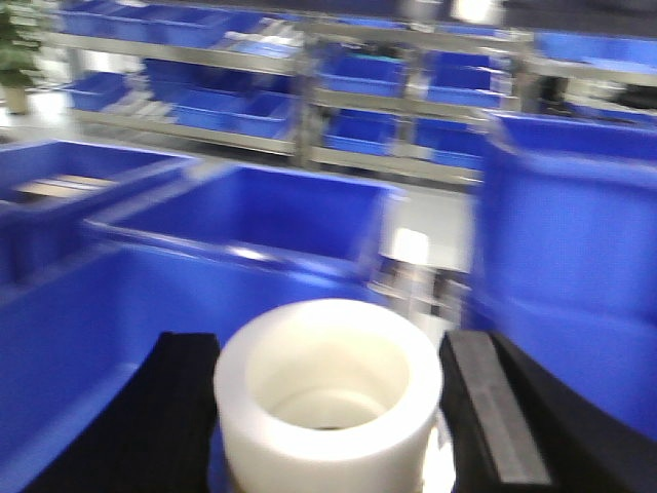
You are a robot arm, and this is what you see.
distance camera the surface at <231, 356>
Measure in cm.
about 10.7 centimetres
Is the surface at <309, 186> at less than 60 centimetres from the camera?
no
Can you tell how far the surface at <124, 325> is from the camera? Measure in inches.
about 23.3 inches
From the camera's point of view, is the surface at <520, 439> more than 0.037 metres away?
yes
